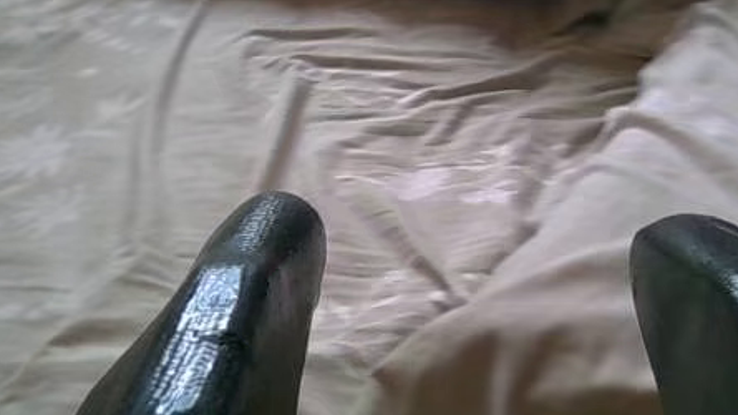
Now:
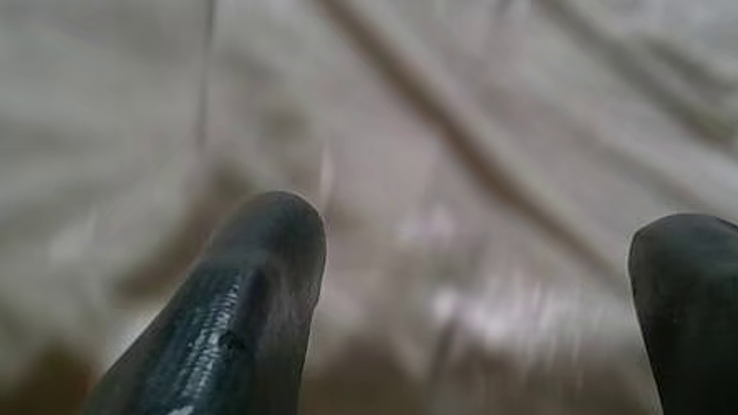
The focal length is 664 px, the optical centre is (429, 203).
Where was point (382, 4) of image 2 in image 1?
[324, 409]
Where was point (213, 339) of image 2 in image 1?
on the gripper
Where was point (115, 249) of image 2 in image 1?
out of view
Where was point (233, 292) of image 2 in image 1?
on the gripper
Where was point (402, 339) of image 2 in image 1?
out of view
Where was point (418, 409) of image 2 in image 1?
out of view
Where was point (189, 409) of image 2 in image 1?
on the gripper
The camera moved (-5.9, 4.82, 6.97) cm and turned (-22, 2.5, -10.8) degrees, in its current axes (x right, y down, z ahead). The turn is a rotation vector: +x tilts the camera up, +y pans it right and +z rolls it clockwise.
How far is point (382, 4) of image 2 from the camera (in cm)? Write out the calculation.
Match in image 1: (324, 409)
Lens distortion: small
Corrected for the turn = (324, 409) rotated by (22, -2.5, 10.8) degrees = (286, 124)
Disparity in y = 124 − 4 = 120 px
Pixels from centre = 124 − 203 = -79 px
Depth = (focal length × move down − pixels from centre × move ahead) / disparity = (664 × 4.82 − (-79) × 6.97) / 120 = (3200.48 − (-550.63)) / 120 = 3751.11 / 120 = 31.3 cm
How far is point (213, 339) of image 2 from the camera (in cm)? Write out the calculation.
Match in image 1: it moves with the camera, so can't triangulate
Estimated depth ≈ 6.3 cm
